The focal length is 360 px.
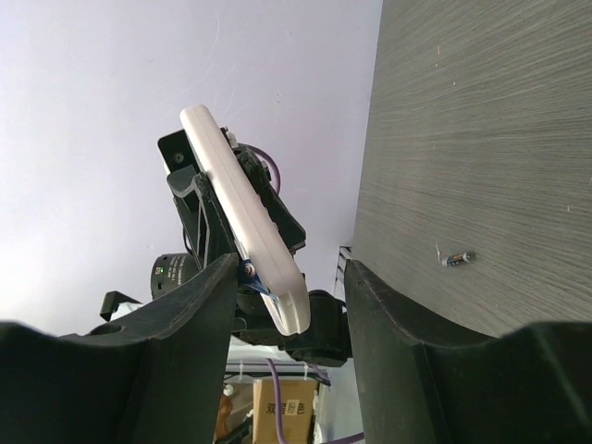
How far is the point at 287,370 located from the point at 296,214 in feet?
1.132

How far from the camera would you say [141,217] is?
2.373 ft

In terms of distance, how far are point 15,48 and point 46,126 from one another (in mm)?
137

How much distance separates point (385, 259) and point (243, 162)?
1.366 ft

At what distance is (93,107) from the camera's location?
2.202 feet

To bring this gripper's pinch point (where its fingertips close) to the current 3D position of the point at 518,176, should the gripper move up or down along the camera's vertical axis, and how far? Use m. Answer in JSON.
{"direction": "up", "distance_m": 0.055}

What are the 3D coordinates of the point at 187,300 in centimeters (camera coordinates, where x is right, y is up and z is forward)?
(-2.9, -2.1, 9.5)

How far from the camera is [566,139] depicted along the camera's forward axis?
0.247 meters

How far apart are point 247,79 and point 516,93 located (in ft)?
1.686

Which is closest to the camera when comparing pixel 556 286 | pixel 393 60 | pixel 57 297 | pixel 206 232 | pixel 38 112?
pixel 206 232

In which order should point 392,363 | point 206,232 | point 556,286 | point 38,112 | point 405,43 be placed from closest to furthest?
point 392,363 < point 206,232 < point 556,286 < point 405,43 < point 38,112

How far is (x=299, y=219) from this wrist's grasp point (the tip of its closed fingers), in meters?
0.618

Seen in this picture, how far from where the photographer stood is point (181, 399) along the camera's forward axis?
0.253 ft

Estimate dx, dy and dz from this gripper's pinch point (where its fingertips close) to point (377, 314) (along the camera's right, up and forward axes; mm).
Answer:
(22, -5, -61)

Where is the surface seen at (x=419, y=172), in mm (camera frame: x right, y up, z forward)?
(155, 63, 459)

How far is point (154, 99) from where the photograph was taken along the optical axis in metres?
0.682

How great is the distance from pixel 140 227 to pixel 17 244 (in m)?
0.240

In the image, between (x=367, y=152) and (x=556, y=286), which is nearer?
(x=556, y=286)

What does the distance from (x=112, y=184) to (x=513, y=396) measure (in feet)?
2.536

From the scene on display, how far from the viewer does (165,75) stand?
2.218ft

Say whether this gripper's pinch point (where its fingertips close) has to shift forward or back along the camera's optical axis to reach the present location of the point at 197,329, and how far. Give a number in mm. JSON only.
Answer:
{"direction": "back", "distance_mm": 61}

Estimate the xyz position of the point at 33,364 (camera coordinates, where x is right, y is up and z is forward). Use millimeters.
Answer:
(-28, -15, 38)

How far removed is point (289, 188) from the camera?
2.459ft

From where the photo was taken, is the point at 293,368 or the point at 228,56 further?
the point at 293,368

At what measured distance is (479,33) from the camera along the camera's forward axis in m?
0.353

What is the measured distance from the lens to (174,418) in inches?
2.95
